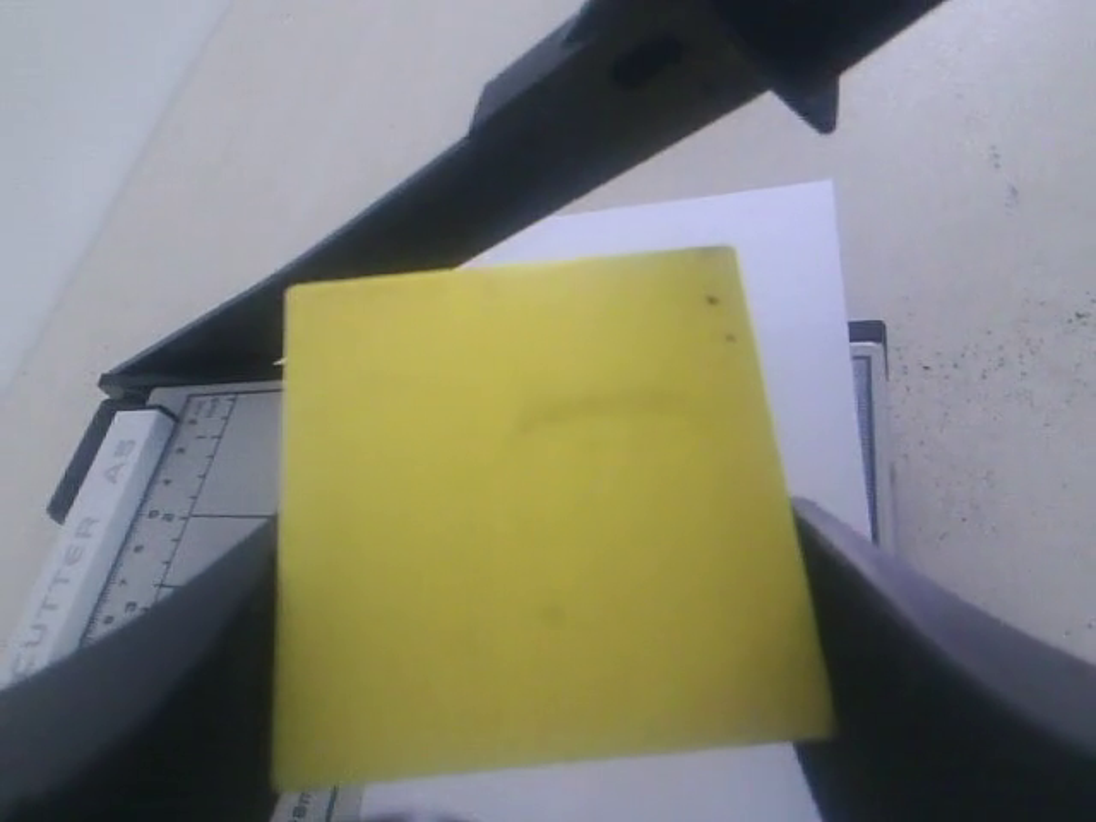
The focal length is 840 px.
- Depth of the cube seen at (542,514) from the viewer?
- 10.3 centimeters
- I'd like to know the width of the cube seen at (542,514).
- 6.2 centimeters
